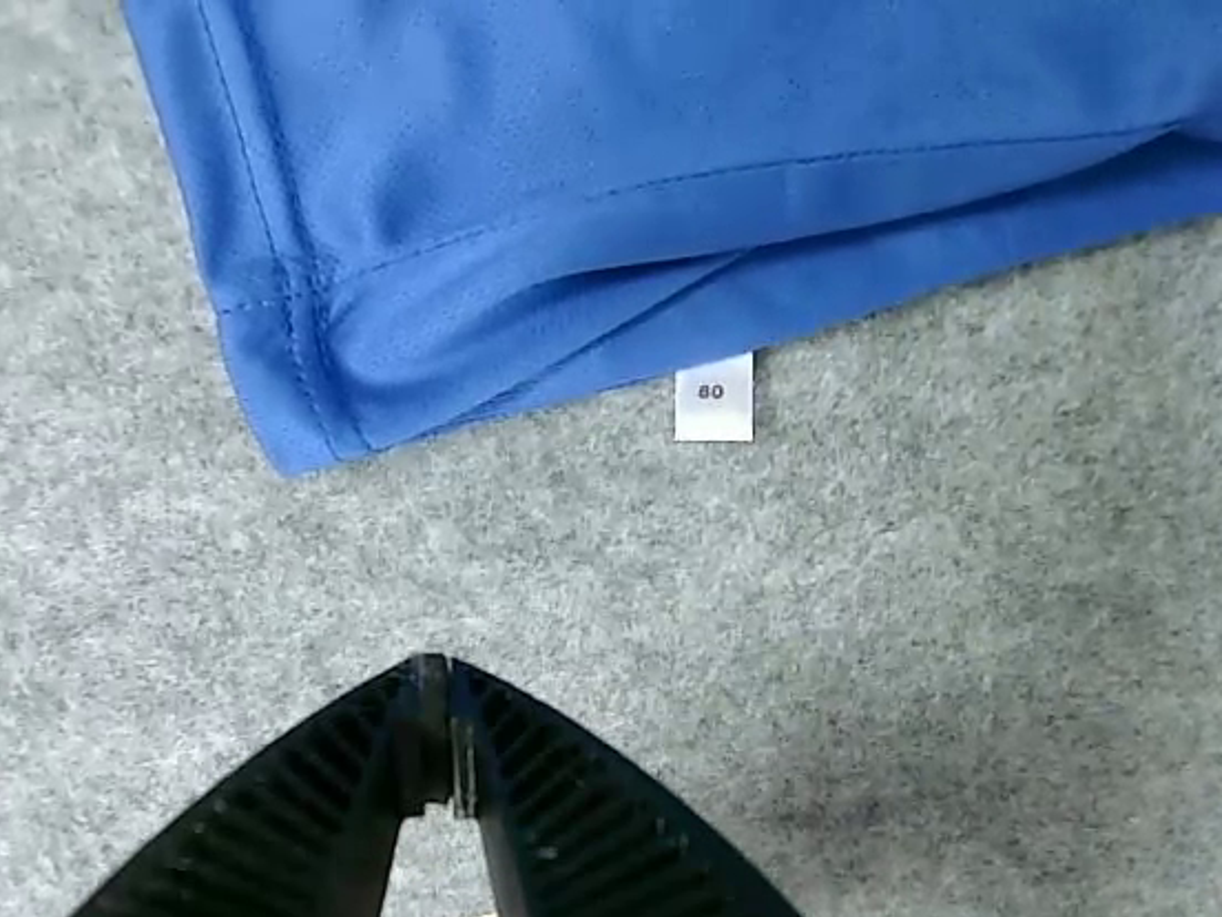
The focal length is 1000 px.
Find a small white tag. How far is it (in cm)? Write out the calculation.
Location: (713, 393)
Opposite edges: (676, 397), (751, 397)
Apparent size = 751 - 676 = 75 px
Real size: about 1.4 cm
Depth = focal length * real size / apparent size = 1000 * 1.4 / 75 = 18.7 cm
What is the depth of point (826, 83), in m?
0.17
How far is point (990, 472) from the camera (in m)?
0.19
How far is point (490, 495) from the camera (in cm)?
19.8
